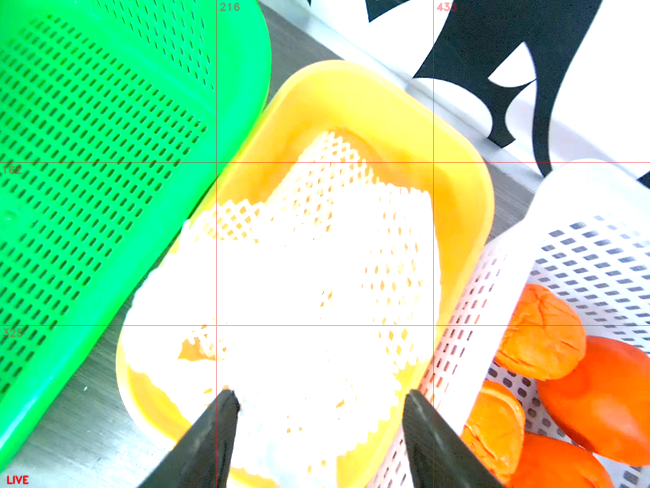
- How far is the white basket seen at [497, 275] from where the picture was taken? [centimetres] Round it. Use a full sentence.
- Seen from the camera, the white basket seen at [497, 275] lies at a depth of 15 centimetres.
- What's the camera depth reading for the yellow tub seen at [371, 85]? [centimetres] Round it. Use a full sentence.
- The yellow tub seen at [371, 85] sits 19 centimetres from the camera.
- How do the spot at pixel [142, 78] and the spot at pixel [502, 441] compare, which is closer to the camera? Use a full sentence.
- Weighing the spot at pixel [142, 78] against the spot at pixel [502, 441] for camera distance, the nearer is the spot at pixel [502, 441].
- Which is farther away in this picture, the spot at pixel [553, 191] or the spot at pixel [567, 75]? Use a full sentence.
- Depth comparison of the spot at pixel [553, 191] and the spot at pixel [567, 75]: the farther is the spot at pixel [567, 75].
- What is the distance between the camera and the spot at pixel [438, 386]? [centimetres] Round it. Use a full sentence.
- Measured from the camera, the spot at pixel [438, 386] is 15 centimetres away.
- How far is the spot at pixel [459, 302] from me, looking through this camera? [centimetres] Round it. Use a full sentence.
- By my estimate, the spot at pixel [459, 302] is 18 centimetres from the camera.
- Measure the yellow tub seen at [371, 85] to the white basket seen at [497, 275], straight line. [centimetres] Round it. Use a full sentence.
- The Euclidean distance from the yellow tub seen at [371, 85] to the white basket seen at [497, 275] measures 14 centimetres.
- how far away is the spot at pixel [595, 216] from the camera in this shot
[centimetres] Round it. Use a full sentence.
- The camera's distance to the spot at pixel [595, 216] comes out to 17 centimetres.
